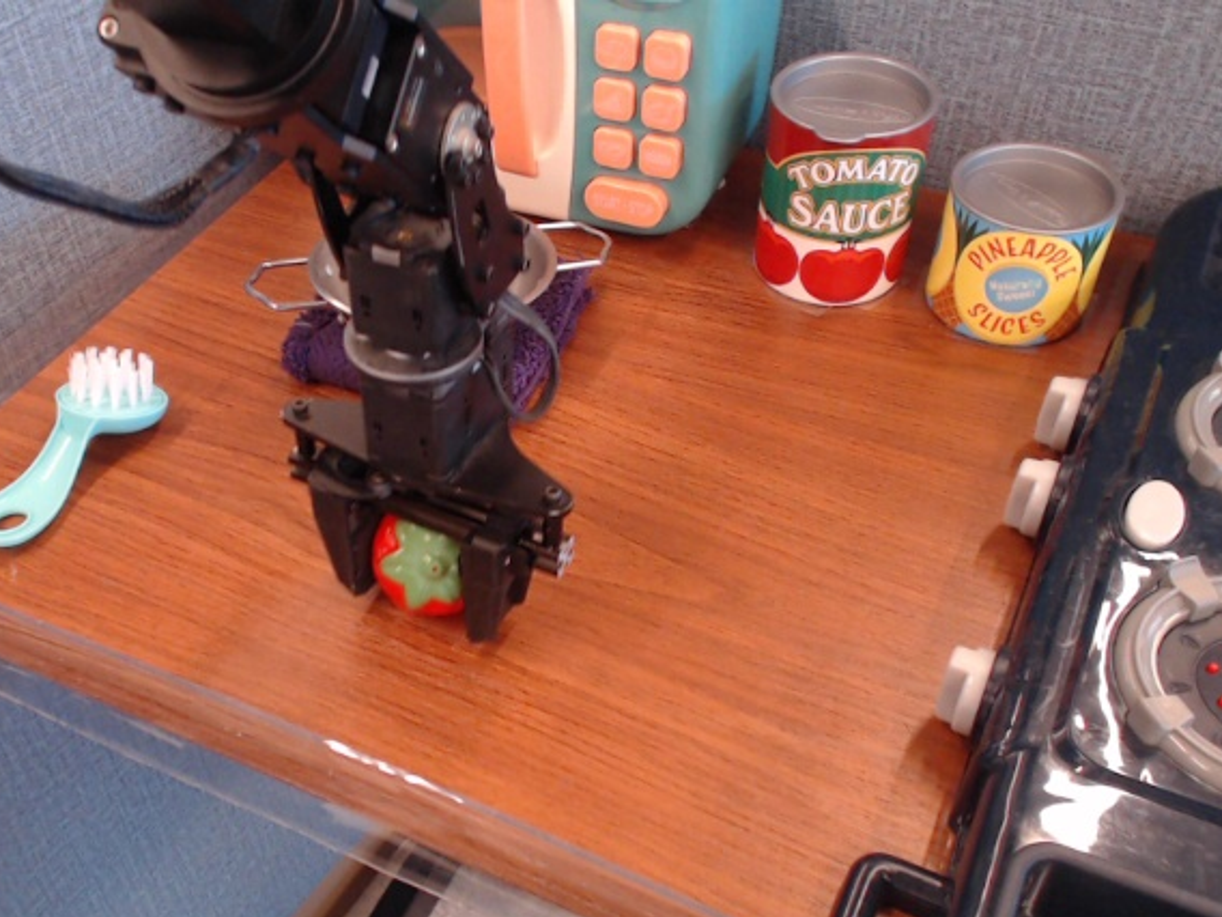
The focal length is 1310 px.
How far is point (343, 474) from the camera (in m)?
0.424
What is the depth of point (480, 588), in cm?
41.3
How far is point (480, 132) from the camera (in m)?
0.329
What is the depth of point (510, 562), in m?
0.404
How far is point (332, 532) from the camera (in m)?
0.433
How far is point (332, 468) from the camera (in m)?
0.422
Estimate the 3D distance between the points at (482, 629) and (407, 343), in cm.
10.8
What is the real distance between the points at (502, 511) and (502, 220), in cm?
9.2
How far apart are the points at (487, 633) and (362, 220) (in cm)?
14.3
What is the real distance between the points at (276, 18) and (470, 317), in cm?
13.1
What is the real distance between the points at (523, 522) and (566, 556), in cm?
1.9
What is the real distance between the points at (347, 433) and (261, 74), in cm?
17.7
